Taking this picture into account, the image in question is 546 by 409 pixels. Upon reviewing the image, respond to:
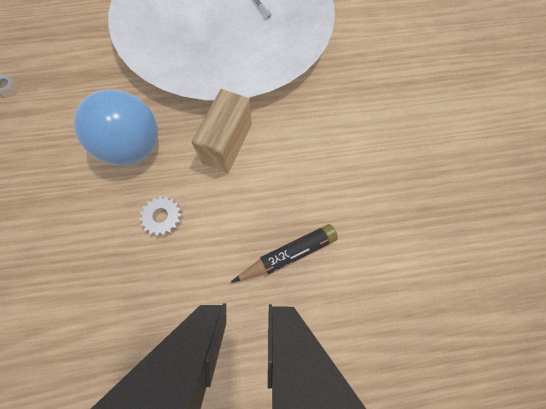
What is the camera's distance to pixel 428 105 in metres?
0.26

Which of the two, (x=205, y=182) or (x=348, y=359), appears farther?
(x=205, y=182)

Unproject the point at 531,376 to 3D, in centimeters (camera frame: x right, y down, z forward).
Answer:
(18.0, 12.0, 19.4)

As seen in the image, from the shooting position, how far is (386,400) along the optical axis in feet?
0.61

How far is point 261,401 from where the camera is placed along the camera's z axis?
0.610ft

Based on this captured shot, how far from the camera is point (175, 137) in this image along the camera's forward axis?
0.25 m

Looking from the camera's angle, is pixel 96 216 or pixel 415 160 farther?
pixel 415 160

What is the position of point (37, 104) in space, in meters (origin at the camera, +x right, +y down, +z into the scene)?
(-0.215, -0.092, 0.254)

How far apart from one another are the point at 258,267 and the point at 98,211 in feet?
0.46

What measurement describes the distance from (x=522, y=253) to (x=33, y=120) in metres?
0.43

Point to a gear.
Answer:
(154, 210)

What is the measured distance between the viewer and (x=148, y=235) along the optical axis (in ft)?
0.72

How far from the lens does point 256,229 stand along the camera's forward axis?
0.729 ft

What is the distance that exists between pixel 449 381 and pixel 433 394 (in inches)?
0.56

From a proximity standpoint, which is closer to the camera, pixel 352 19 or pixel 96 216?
pixel 96 216

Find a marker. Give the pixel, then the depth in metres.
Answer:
(290, 252), 0.203 metres

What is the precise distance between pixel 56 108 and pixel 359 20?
312 mm

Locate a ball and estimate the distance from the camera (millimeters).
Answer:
(116, 127), 191 millimeters

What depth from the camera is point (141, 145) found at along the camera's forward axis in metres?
0.21

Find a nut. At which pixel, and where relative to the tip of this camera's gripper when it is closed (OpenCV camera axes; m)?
[8, 86], offset (-0.229, -0.144, 0.152)

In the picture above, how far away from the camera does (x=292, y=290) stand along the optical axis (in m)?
0.21

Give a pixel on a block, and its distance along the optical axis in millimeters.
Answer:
(223, 130), 206 millimeters

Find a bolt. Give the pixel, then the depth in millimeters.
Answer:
(264, 9), 283 millimeters
